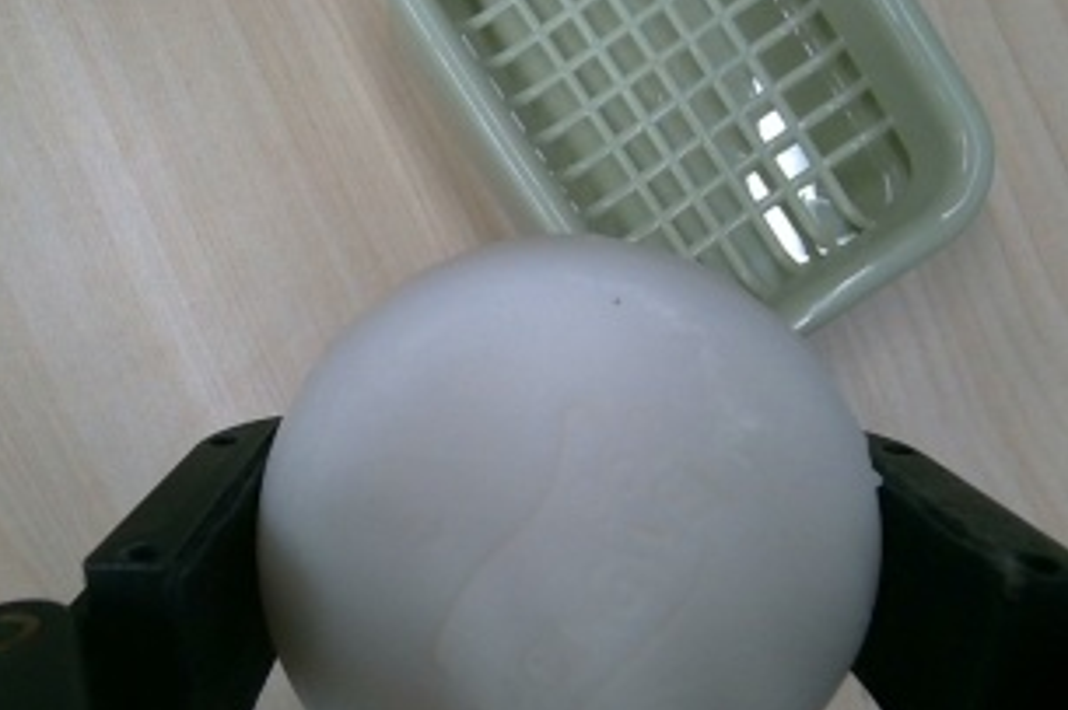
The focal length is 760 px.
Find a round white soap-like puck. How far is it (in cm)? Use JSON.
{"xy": [572, 515], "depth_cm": 6.7}
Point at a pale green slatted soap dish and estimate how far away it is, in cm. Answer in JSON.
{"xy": [744, 127], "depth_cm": 17.0}
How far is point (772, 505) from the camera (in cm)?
7.0
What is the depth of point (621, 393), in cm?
6.7
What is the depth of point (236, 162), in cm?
18.7
